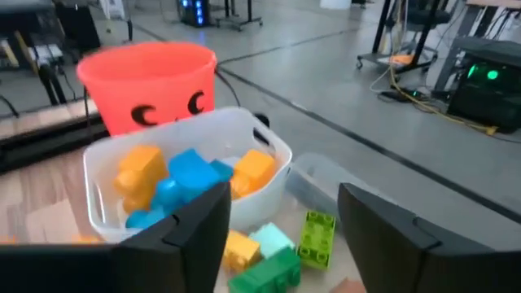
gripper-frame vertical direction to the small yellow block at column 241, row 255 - down
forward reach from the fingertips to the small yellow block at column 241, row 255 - 9.3 centimeters
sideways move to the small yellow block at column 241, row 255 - 2.9 centimeters to the left
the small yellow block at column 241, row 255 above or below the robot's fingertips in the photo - below
